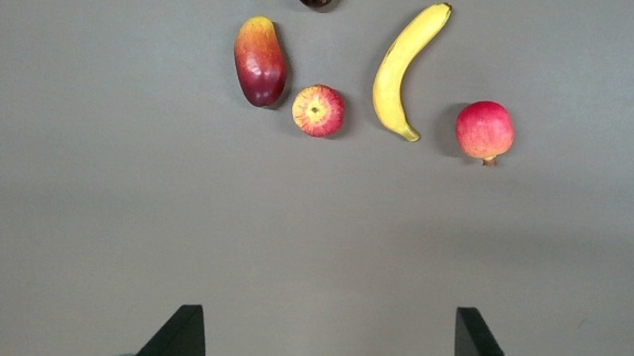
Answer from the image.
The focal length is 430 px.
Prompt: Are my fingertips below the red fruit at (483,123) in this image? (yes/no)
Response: yes

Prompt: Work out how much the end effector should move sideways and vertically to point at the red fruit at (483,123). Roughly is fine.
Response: 17 centimetres right / 8 centimetres up

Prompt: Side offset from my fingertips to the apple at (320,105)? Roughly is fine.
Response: 4 centimetres left

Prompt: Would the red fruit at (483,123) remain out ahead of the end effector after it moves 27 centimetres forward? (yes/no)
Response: yes

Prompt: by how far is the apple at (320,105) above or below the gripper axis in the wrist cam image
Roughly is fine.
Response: 11 centimetres up

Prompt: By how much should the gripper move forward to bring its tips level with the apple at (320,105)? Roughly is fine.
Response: approx. 41 centimetres

